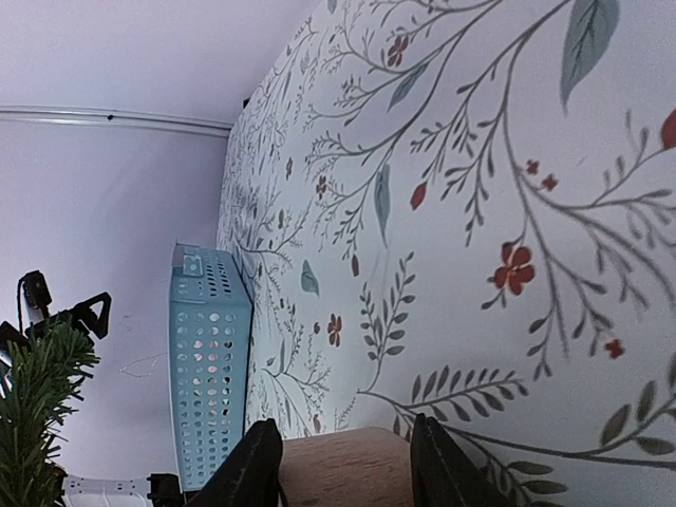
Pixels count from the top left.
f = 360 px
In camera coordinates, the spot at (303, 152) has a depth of 0.239 m.
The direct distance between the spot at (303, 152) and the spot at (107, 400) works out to 0.832 m.
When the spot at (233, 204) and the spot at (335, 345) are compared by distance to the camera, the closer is the spot at (335, 345).
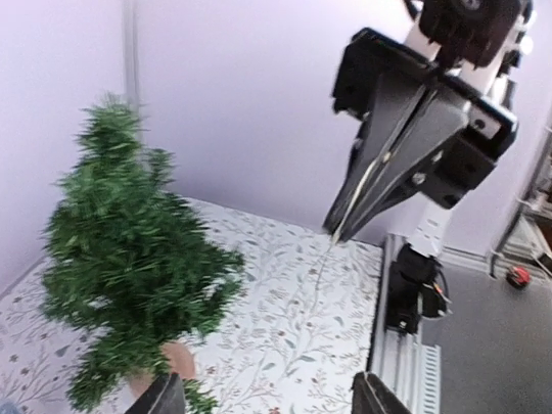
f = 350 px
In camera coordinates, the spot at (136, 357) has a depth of 0.302 m.
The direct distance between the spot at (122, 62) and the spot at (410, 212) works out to 0.838 m.
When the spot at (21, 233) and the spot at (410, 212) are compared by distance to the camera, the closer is the spot at (21, 233).
